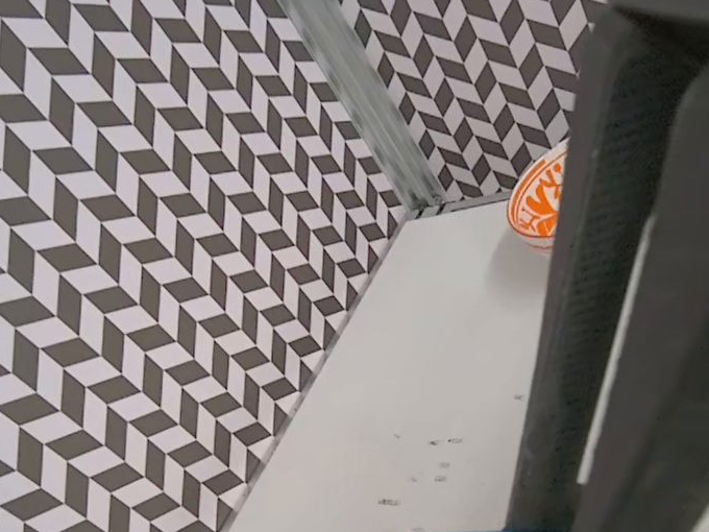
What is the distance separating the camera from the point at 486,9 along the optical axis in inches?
24.68

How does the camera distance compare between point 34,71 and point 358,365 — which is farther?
point 358,365

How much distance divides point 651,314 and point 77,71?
0.54m

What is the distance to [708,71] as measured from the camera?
68mm

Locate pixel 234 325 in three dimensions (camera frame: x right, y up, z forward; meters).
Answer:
(-0.099, -0.053, 0.614)

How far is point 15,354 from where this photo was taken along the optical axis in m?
0.49

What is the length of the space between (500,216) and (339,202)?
0.519 ft

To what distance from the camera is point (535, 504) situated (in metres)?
0.12

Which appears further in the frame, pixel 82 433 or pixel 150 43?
pixel 150 43

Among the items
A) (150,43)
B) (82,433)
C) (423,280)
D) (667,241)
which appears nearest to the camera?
(667,241)

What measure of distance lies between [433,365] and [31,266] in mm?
294

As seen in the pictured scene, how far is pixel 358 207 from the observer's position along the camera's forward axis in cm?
72.3

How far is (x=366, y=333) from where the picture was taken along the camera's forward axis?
0.64 metres

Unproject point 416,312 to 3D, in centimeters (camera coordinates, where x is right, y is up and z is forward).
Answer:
(5.7, -4.1, 61.1)

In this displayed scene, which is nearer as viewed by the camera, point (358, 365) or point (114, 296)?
point (114, 296)

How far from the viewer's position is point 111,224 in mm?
553

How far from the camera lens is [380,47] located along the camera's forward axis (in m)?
0.70

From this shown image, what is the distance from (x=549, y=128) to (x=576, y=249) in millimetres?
589

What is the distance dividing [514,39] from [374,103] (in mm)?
149

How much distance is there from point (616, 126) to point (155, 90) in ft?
1.75

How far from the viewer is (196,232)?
1.970ft

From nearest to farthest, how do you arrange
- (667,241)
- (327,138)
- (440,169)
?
(667,241), (327,138), (440,169)

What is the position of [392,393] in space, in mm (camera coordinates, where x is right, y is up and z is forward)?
(33, -98, 554)
